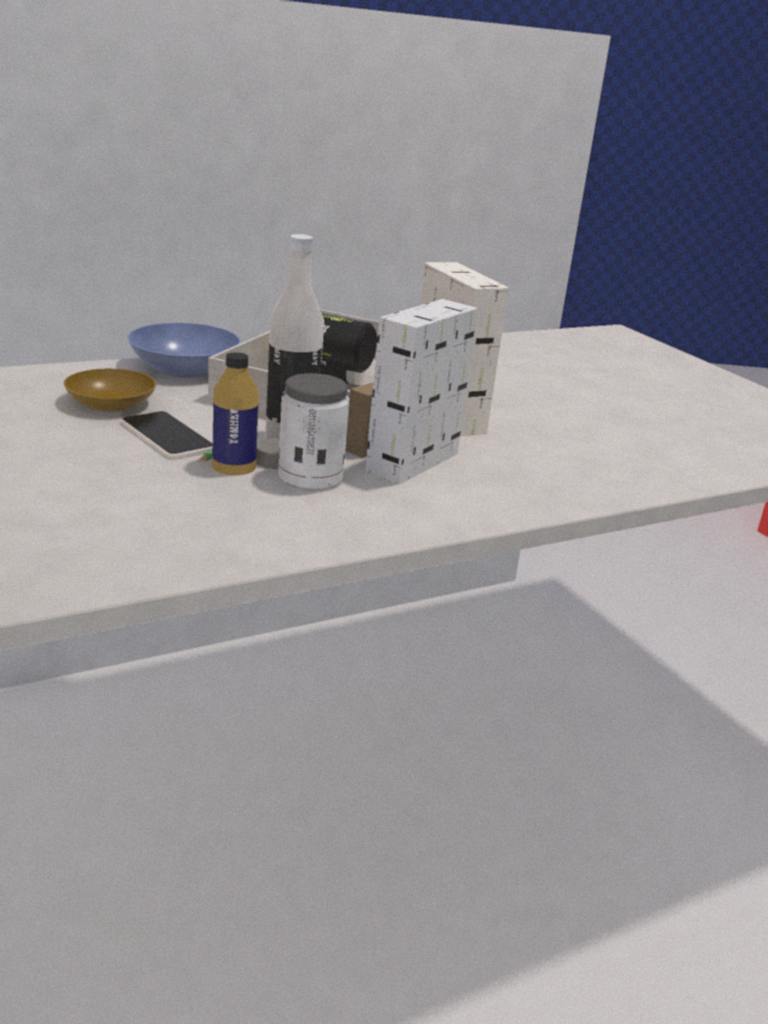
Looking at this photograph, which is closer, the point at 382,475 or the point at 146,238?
the point at 382,475

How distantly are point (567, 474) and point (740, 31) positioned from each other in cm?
371.0

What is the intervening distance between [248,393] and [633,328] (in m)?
3.909

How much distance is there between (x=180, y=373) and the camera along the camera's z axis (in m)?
1.673

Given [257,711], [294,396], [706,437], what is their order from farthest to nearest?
1. [257,711]
2. [706,437]
3. [294,396]

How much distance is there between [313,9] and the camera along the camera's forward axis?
6.148 ft

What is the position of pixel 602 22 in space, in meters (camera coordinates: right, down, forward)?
(0.940, -2.106, 4.295)

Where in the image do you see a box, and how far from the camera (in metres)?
[419, 388], 1.348 metres

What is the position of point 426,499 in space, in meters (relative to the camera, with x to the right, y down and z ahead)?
(0.058, -0.017, 1.354)

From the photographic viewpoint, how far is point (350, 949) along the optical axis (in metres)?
1.656

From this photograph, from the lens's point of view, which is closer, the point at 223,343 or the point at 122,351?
the point at 223,343

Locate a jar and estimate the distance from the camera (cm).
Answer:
(313,431), 130.1 cm

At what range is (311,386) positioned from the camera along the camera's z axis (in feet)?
4.282

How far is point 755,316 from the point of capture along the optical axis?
15.995ft

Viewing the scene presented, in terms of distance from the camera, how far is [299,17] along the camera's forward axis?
6.128ft

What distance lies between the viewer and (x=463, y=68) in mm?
2072

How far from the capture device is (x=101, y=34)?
172.0 centimetres

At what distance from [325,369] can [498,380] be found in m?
0.333

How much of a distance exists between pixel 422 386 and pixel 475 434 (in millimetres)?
255
